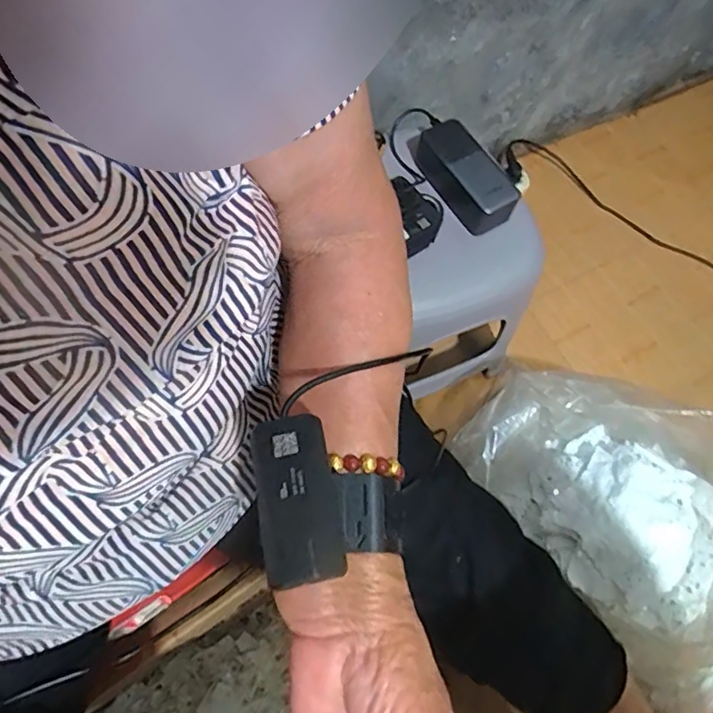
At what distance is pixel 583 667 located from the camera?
0.51 meters

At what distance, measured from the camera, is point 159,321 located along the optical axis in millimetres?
217

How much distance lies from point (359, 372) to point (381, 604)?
0.11m

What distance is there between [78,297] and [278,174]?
0.10 meters

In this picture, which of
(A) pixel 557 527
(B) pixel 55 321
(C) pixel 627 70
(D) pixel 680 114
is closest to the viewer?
(B) pixel 55 321

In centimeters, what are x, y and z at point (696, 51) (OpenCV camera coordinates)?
(61.4, -55.0, 93.4)

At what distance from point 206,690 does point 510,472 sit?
0.43 m

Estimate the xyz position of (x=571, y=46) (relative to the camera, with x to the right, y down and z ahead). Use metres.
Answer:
(0.336, -0.485, 0.810)

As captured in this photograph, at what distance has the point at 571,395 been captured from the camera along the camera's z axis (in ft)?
2.10

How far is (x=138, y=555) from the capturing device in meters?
0.30

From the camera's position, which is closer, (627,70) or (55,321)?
(55,321)

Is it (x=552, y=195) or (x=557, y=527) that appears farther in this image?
(x=552, y=195)

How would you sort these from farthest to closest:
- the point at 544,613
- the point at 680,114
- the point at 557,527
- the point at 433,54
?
the point at 680,114 → the point at 433,54 → the point at 557,527 → the point at 544,613

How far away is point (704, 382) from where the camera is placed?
87.5cm

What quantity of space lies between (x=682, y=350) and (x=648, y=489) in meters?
0.39

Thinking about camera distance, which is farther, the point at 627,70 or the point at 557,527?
the point at 627,70

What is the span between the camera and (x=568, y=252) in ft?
3.09

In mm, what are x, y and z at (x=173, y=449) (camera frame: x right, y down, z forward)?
(-89, 44, 268)

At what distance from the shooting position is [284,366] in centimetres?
31.2

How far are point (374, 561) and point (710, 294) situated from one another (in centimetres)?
91.2

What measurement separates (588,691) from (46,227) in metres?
0.57

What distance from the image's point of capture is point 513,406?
648mm

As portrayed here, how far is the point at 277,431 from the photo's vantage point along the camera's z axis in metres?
0.25
